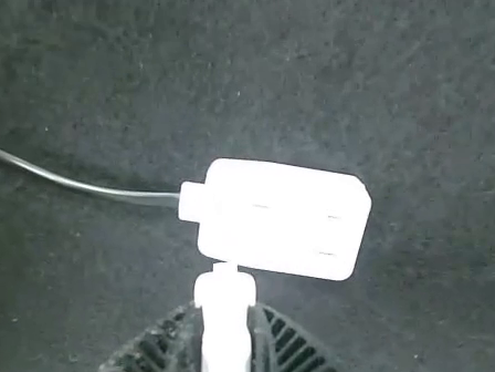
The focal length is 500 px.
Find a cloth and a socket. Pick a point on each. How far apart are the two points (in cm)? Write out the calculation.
Cloth: pixel (456, 97), depth ~ 15.0 cm
Socket: pixel (280, 217), depth ~ 14.8 cm
Gap across the image ~ 6.3 cm
Depth gap = 15.0 - 14.8 = 0.2 cm
Straight-line distance = sqrt(gap across the image**2 + depth gap**2) = sqrt(6.3**2 + 0.2**2) = 6.3 cm
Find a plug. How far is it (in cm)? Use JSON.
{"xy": [225, 369], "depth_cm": 11.9}
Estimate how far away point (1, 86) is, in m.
0.153
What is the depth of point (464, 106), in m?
0.151
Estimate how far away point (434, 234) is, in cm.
16.7
